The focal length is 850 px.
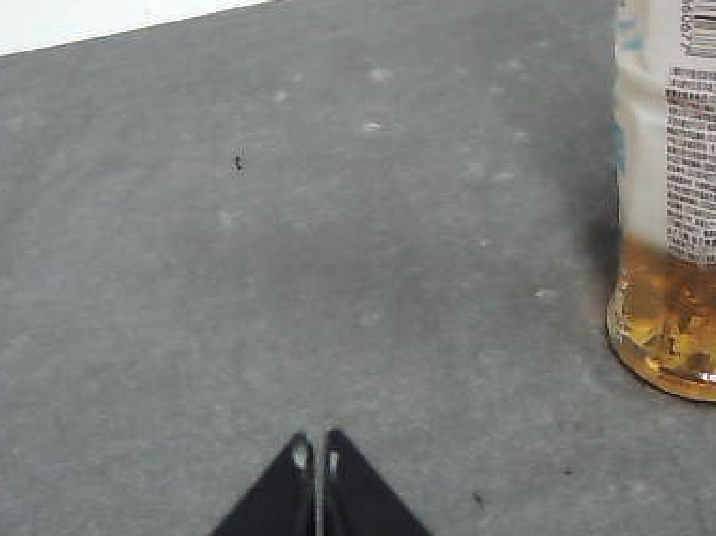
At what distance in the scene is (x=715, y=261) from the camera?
0.257 m

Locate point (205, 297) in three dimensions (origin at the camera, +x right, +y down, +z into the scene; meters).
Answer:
(-0.067, 0.013, 0.371)

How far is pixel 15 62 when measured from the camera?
26.60 inches

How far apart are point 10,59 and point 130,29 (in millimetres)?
101

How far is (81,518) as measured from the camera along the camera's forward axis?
28.0cm

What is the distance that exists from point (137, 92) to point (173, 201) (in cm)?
17.1

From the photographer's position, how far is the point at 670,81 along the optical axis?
9.19 inches

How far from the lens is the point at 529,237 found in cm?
36.9

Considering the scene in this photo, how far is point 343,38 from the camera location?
0.603 m

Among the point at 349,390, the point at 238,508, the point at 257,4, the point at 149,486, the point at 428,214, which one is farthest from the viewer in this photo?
the point at 257,4

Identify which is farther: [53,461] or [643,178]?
[53,461]

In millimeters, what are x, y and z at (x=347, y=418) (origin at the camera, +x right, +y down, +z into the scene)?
(-4, 53, 298)

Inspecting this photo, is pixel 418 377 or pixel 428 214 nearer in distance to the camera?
pixel 418 377

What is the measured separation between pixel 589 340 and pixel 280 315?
0.122 m

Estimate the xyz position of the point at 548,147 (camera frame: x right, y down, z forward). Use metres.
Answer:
(0.095, -0.061, 0.431)

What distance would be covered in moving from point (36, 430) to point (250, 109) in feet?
0.882

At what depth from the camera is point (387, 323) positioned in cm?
33.7

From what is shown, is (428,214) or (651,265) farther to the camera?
(428,214)

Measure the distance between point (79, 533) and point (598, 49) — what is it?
399mm

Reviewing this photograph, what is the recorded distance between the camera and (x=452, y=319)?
33.3cm

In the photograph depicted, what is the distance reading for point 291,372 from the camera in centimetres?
32.2

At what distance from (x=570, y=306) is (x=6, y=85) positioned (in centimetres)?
49.0

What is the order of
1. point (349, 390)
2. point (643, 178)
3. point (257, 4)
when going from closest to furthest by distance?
point (643, 178)
point (349, 390)
point (257, 4)
